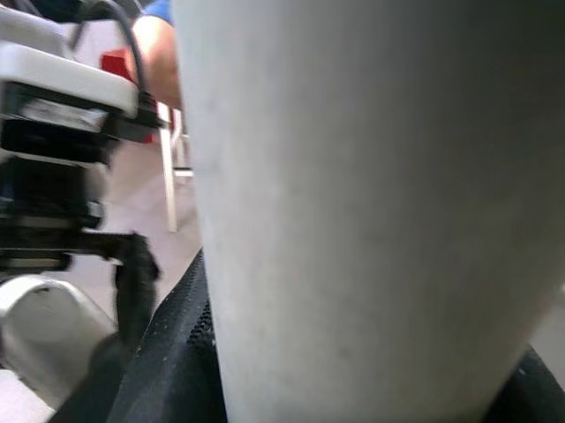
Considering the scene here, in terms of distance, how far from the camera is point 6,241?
6.37 inches

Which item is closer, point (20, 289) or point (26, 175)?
point (26, 175)

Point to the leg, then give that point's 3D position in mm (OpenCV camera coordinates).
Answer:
(371,203), at (11, -1, 46)

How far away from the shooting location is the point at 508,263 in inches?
1.95

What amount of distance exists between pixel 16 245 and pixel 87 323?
11.9 cm

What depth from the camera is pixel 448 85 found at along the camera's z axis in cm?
4.0

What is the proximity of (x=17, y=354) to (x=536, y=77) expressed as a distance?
0.314 meters

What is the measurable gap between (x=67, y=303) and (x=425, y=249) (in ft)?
0.931

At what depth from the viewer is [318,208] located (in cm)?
4.8

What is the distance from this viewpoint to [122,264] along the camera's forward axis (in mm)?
199

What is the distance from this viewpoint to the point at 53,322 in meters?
0.252

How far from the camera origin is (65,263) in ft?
0.622

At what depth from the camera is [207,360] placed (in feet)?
0.207

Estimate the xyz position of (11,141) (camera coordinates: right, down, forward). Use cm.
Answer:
(-11.2, -2.8, 14.6)

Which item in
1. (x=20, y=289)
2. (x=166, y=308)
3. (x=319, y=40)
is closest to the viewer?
(x=319, y=40)

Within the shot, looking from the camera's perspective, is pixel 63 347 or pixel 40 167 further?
pixel 63 347

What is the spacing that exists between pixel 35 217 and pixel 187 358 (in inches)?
5.55

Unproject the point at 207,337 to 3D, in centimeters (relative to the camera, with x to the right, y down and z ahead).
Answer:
(-1.4, 2.3, 6.4)
